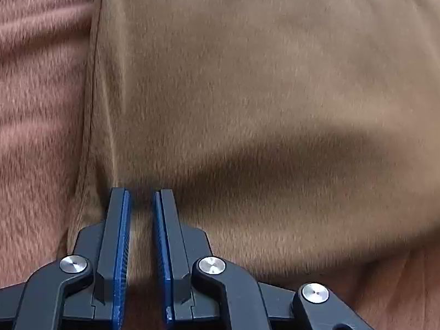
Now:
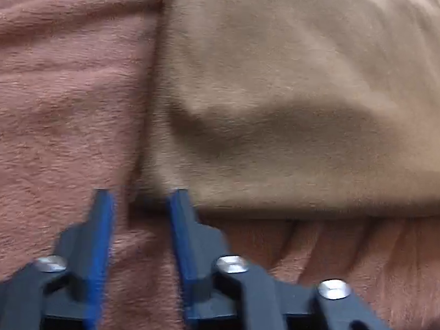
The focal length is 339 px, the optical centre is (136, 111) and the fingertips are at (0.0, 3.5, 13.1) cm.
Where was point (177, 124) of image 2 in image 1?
[103, 190]
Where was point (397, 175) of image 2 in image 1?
[399, 200]
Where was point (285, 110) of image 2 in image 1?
[247, 152]
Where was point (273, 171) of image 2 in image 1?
[232, 235]
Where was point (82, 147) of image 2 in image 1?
[1, 224]
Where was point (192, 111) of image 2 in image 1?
[127, 171]
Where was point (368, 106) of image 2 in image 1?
[359, 120]
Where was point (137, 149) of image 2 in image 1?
[64, 223]
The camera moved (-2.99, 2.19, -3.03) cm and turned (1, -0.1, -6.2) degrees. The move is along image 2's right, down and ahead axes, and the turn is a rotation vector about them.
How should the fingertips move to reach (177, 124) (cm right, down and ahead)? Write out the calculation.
Match in image 1: (103, 190)
Lens distortion: small
Corrected for the turn = (103, 190) rotated by (-1, 0.1, 6.2) degrees = (95, 192)
Disparity in x = 95 - 177 = -82 px
Pixels from centre = 95 - 136 = -41 px
Depth = (focal length * move right - pixels from centre * move ahead) / disparity = (339 * (-2.99) - (-41) * (-3.03)) / (-82) = (-1013.61 - 124.23) / (-82) = -1137.84 / (-82) = 13.9 cm
Right of the camera = (x - centre x) * depth / focal length = (177 - 136) * 13.9 / 339 = 1.7 cm
Down from the camera = (y - centre y) * depth / focal length = (124 - 111) * 13.9 / 339 = 0.5 cm
From the fingertips = (right, down, depth) - fingertips = (1.7, 0.5, 13.9) - (0.0, 3.5, 13.1) = (1.7, -3.0, 0.8) cm
Between the fingers? no
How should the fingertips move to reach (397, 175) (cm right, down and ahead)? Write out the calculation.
Match in image 1: (399, 200)
Lens distortion: too large to triangulate
Depth by eye ≈ 15.7 cm
Right of the camera ≈ 15.8 cm
Down from the camera ≈ 3.9 cm
From the fingertips = (right, down, depth) - fingertips = (15.8, 3.9, 15.7) - (0.0, 3.5, 13.1) = (15.8, 0.4, 2.6) cm
Between the fingers? no
